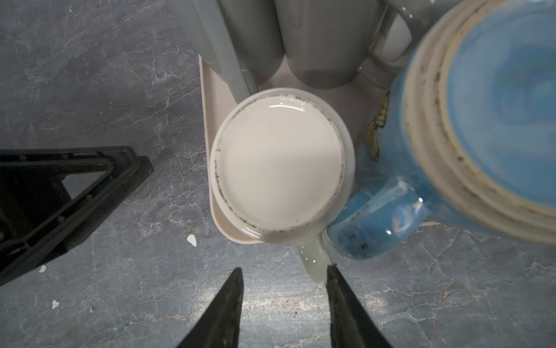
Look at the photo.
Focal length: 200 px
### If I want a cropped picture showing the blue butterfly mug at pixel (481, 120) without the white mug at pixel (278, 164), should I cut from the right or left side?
left

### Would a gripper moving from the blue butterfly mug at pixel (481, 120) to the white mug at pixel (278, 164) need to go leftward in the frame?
yes

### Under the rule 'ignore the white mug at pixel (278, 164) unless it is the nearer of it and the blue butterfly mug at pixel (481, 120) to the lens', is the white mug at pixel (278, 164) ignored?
yes

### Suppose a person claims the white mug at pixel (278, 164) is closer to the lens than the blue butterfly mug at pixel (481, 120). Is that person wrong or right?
wrong

